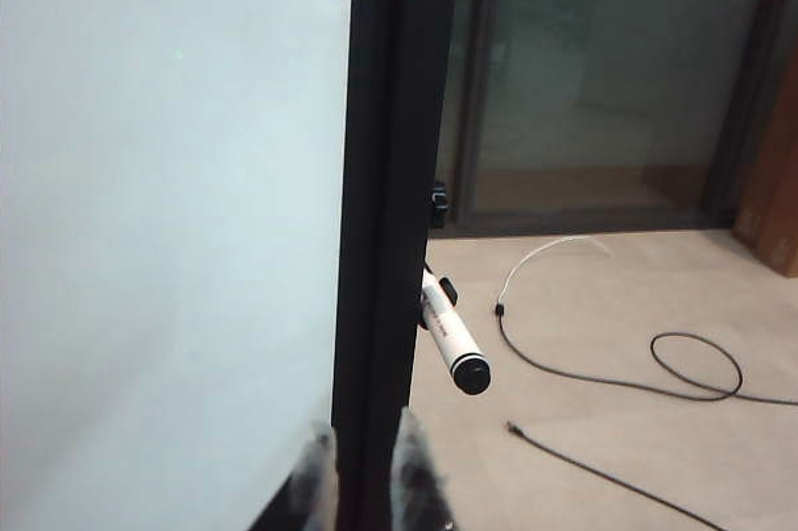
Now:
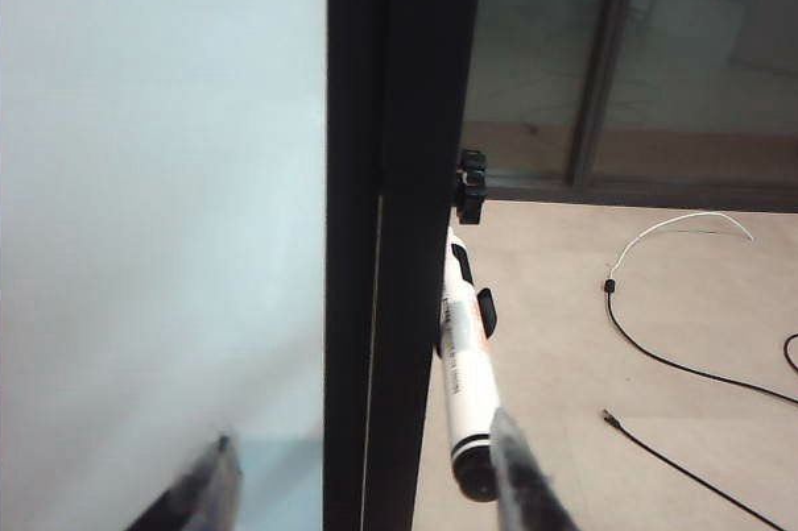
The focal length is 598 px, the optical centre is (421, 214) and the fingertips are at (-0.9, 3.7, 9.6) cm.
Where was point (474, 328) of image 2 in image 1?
[445, 300]
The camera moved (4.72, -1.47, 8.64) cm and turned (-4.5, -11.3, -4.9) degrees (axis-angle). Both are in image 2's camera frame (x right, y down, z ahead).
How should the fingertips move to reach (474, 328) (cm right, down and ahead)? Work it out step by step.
In image 1: (445, 300)
Lens distortion: small
With the camera's turn undone = (445, 300) rotated by (4.5, 11.3, 4.9) degrees = (559, 261)
Shift in x = 559 - 474 = 85 px
Pixels from centre = 559 - 421 = 138 px
Depth = (focal length * move right - pixels from centre * move ahead) / shift = (598 * 4.72 - 138 * 8.64) / 85 = (2822.56 - 1192.32) / 85 = 1630.24 / 85 = 19.2 cm
Right of the camera = (x - centre x) * depth / focal length = (474 - 421) * 19.2 / 598 = 1.7 cm
Down from the camera = (y - centre y) * depth / focal length = (328 - 214) * 19.2 / 598 = 3.7 cm
Offset = (right, down, depth) - fingertips = (1.7, 3.7, 19.2) - (-0.9, 3.7, 9.6) = (2.6, 0.0, 9.6) cm
Between the fingers? no
